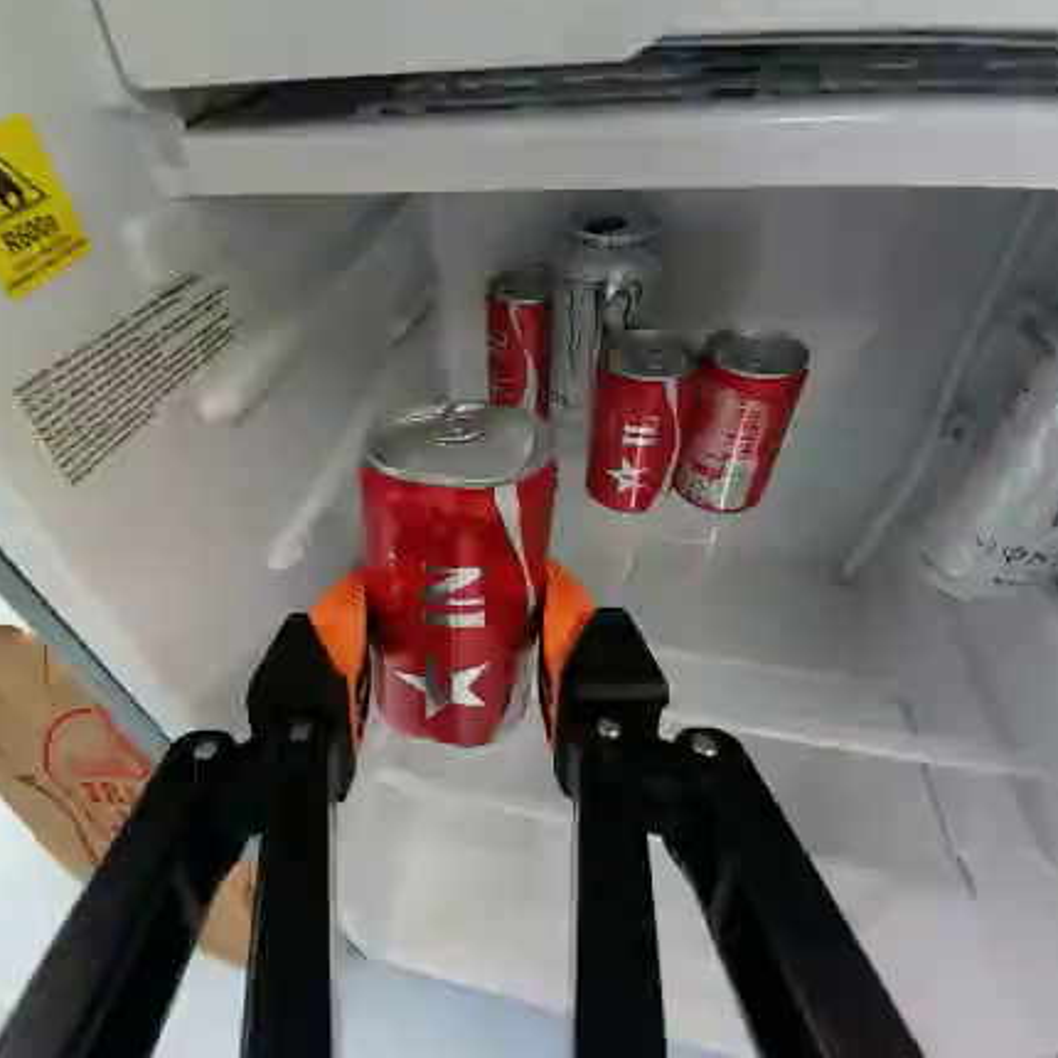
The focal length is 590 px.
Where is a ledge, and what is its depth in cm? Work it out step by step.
Pixel: (623, 153)
Edge pixels: (696, 107), (696, 188)
Span in pixels = 188 - 107 = 81 px
Physical span ≈ 1.7 cm
Distance from the camera = focal length × physical span / span in pixels = 590 × 1.7 / 81 = 12.4 cm
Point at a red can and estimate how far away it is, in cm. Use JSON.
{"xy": [456, 579], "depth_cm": 17.1}
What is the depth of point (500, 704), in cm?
19.8
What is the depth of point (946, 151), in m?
0.125
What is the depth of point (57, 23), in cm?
13.4
